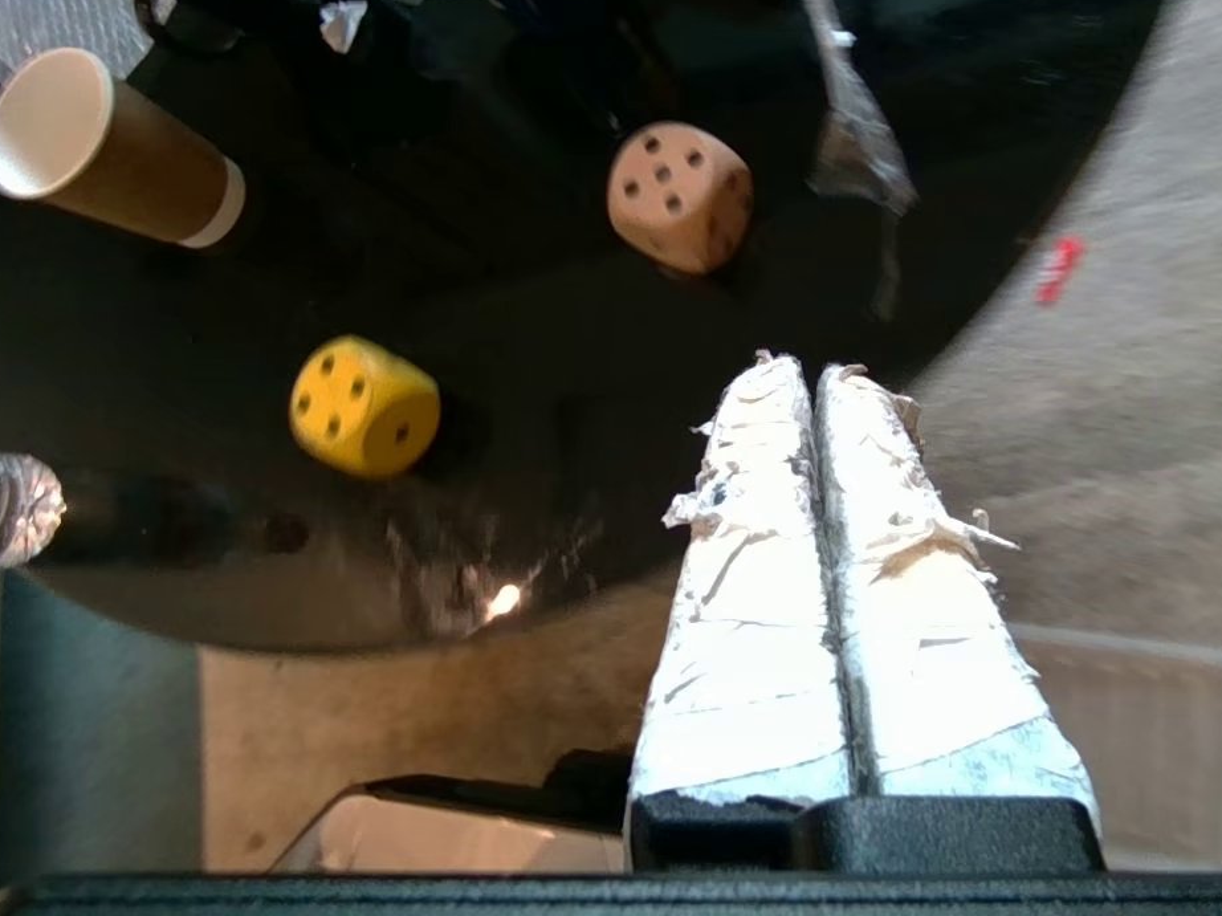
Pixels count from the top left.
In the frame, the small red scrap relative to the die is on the right.
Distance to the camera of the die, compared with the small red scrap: closer.
